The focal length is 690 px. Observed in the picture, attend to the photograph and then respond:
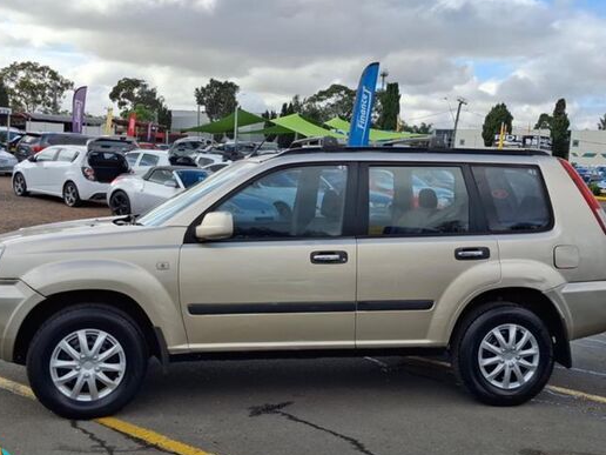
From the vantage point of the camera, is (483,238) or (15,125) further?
(15,125)

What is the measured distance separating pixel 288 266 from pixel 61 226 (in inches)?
67.9

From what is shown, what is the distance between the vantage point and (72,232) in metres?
4.55

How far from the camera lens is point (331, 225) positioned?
4.65m

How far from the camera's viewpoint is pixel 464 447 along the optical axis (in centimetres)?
416

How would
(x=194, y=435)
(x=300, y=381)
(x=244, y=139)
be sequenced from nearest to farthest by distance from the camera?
(x=194, y=435), (x=300, y=381), (x=244, y=139)

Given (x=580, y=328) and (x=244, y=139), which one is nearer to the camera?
(x=580, y=328)

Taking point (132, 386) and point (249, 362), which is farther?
point (249, 362)

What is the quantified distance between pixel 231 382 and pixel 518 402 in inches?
81.4

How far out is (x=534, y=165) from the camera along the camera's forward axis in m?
5.08

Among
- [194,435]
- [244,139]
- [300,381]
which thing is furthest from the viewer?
[244,139]

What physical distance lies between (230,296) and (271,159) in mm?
995

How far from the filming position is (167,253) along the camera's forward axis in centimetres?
438

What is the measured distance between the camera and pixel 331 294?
178 inches

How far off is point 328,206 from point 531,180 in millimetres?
1537

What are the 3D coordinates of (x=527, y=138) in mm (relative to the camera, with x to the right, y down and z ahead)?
(18168, -7215, 56274)

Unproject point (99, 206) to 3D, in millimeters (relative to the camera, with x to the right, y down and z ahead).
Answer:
(-5381, -559, 18126)

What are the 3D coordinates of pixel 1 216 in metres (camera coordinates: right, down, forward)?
(-6.30, -0.22, 14.31)

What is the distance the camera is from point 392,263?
4602mm

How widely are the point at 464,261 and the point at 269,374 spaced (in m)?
1.80

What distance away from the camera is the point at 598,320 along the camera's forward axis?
194 inches

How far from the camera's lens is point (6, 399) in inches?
186

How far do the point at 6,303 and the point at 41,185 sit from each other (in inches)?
571
